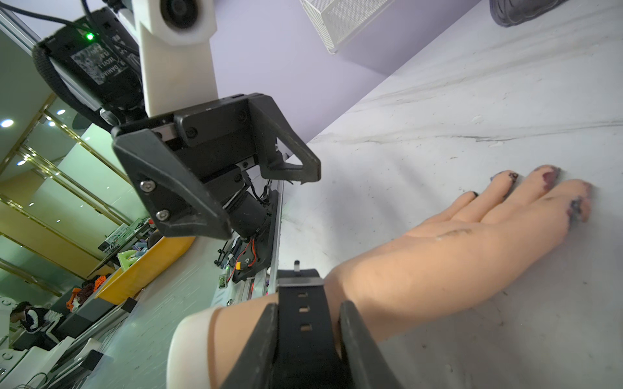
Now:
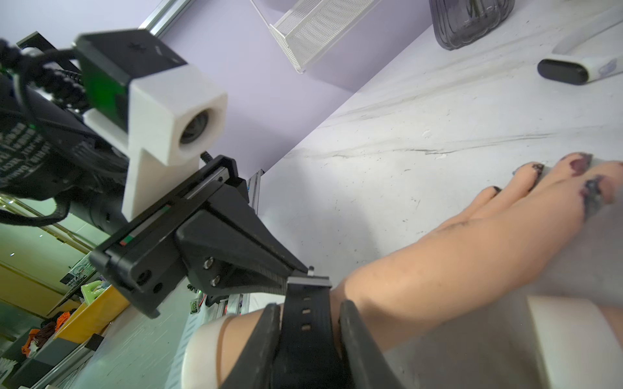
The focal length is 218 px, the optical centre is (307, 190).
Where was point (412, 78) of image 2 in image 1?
[459, 60]
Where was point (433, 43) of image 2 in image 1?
[487, 19]
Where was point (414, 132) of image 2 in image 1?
[462, 117]
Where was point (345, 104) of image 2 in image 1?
[377, 88]
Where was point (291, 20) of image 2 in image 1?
out of view
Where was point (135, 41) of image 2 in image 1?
moved
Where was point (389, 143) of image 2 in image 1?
[431, 129]
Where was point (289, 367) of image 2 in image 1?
on the gripper
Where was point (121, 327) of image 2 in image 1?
[152, 294]
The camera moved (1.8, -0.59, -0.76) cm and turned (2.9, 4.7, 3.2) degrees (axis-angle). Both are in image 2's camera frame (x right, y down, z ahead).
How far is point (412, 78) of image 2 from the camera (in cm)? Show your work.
Same point in image 1: (459, 60)
Lens distortion: small, but non-square pixels can throw off triangulation
Depth by eye ≈ 40.0 cm
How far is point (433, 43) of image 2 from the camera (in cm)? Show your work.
Same point in image 1: (487, 19)
Lens distortion: small, but non-square pixels can throw off triangulation
Depth by eye ≈ 44.8 cm
